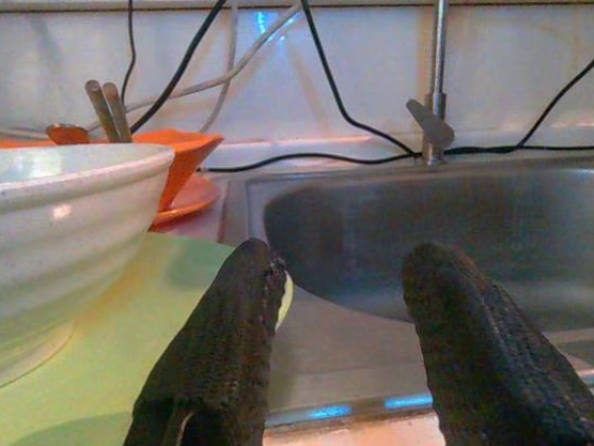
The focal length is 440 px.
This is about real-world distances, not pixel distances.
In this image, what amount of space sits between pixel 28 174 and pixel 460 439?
214 millimetres

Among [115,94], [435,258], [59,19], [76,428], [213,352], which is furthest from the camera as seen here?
[59,19]

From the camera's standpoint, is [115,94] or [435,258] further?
[115,94]

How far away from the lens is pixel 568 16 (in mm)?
561

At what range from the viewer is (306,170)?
536mm

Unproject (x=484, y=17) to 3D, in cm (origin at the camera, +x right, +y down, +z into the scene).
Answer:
(24.1, -26.3, 55.1)

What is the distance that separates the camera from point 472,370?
0.215ft

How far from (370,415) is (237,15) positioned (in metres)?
0.481

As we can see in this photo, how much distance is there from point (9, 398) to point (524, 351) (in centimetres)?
13.7

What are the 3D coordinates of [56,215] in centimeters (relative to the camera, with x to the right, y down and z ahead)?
(-5.8, -0.2, 10.5)

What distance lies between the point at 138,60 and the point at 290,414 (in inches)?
19.16

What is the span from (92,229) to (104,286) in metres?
0.034

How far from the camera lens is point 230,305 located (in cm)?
7.4

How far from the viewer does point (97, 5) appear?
48.3cm

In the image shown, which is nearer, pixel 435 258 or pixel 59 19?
pixel 435 258

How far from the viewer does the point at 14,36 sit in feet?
1.622

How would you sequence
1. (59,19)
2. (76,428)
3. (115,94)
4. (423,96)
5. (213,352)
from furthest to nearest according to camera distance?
(423,96) → (59,19) → (115,94) → (76,428) → (213,352)

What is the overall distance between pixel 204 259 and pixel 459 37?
49.9 centimetres

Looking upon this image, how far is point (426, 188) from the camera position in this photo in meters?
0.506

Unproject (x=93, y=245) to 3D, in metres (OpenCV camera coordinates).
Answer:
(-0.057, 0.006, 0.123)

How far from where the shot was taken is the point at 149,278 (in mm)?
198

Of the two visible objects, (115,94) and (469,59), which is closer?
(115,94)

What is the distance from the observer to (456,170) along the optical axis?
0.517 m
